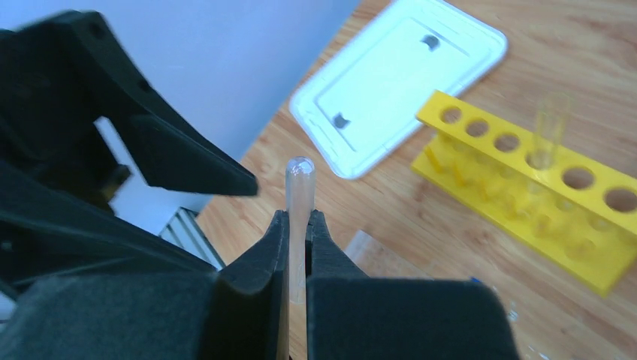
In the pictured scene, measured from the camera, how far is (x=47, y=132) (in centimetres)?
14.5

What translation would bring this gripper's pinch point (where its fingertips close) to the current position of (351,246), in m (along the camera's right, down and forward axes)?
(0.055, 0.073, 0.289)

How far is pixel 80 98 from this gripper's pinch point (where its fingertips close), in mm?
127

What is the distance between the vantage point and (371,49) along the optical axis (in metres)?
0.55

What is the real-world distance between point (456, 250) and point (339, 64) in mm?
362

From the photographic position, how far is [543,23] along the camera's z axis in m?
0.42

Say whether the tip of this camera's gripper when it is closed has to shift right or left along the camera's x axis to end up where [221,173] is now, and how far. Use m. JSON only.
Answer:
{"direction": "left", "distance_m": 0.046}

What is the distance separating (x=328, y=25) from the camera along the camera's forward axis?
64.4cm

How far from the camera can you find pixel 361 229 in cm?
44.6

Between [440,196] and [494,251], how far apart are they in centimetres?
8.8

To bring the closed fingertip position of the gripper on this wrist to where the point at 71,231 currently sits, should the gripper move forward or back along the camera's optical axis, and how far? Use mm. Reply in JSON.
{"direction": "back", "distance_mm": 33}

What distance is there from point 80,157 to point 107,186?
2.5cm

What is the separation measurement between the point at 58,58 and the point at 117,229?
3.53 inches

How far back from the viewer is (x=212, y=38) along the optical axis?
0.52 m

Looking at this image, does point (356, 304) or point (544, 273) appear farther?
point (544, 273)

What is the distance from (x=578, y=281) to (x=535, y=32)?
12.43 inches

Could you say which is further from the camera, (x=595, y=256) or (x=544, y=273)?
(x=544, y=273)

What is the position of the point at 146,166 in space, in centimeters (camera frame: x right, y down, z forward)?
(-9.8, -0.7, 18.6)

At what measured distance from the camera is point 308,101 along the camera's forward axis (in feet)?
1.89

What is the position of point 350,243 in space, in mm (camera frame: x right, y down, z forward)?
(48, 90, 444)

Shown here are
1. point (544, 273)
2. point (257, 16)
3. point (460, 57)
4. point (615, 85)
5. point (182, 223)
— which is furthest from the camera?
point (182, 223)

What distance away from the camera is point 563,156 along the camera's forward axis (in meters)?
0.28

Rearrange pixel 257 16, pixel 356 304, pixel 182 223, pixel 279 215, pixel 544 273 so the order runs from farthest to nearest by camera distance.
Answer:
pixel 182 223
pixel 257 16
pixel 544 273
pixel 279 215
pixel 356 304

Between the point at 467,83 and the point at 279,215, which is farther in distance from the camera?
the point at 467,83

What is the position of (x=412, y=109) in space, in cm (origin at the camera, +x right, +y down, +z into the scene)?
(13.9, -9.8, 46.2)

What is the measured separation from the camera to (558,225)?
1.070ft

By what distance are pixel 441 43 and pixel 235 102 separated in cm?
36.8
